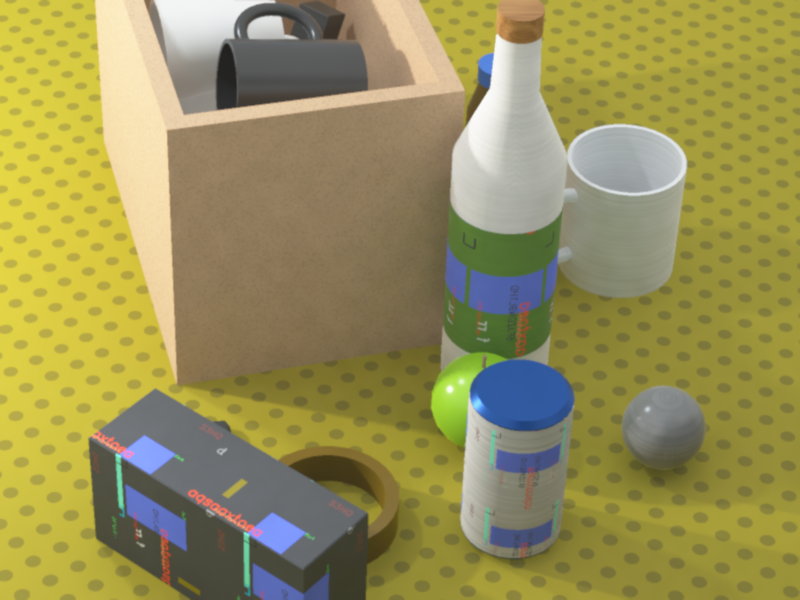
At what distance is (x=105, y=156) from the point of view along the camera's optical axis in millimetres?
1814

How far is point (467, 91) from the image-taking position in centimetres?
189.9

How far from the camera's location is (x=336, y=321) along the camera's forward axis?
1.61 m

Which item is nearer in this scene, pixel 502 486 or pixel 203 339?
pixel 502 486

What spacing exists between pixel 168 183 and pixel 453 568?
312 mm

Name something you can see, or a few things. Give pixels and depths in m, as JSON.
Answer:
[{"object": "ball", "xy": [663, 427], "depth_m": 1.521}, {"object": "box", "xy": [220, 511], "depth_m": 1.387}]

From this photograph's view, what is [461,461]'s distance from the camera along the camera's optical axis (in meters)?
1.56

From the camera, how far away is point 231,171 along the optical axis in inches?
59.18

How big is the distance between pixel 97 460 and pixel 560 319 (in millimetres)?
398

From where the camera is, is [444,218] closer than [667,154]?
Yes

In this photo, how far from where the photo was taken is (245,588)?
1.40 meters

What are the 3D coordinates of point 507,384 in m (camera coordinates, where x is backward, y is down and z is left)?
(-1.438, 0.053, -0.067)

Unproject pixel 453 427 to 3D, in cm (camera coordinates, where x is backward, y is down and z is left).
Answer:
(-153.7, 8.6, -3.6)

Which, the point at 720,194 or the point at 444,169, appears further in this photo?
the point at 720,194

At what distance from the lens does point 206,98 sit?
1730 mm

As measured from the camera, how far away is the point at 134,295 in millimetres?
1683

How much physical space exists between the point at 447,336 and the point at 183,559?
27.2 centimetres

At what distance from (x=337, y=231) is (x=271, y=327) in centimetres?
9.0
